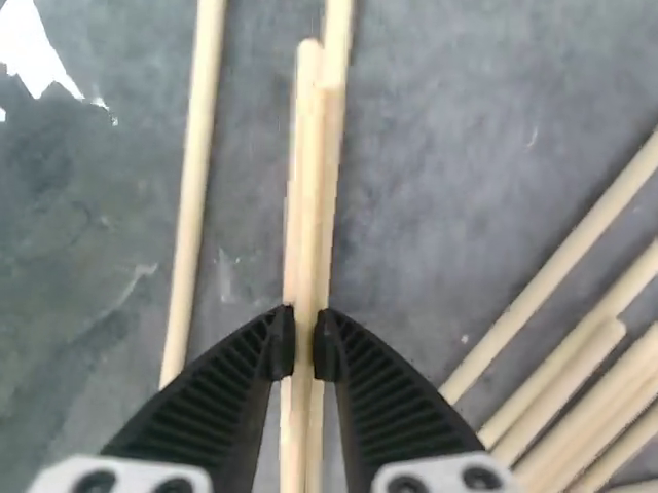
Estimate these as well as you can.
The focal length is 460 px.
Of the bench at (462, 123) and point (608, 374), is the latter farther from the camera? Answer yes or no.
Yes.
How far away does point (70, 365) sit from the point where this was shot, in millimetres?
About 128 millimetres.
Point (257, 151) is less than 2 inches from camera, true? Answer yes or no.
No.
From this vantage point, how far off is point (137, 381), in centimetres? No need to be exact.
About 13 centimetres.
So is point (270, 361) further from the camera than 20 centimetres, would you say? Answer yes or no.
No.
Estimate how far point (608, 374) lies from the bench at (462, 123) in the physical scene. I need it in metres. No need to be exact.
About 0.09 metres.
